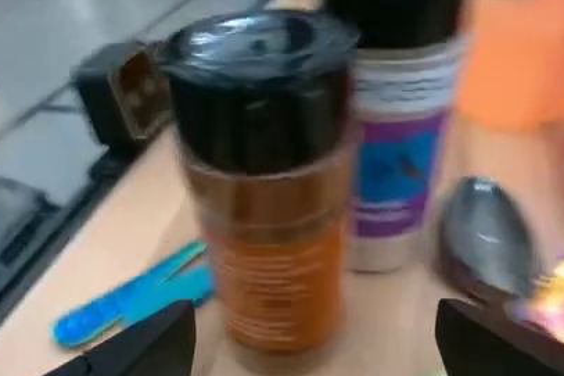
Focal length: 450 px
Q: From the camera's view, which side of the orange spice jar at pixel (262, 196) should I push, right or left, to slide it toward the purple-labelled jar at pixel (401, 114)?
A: left
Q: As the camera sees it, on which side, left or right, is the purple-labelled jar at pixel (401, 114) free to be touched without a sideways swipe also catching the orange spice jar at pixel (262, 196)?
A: right
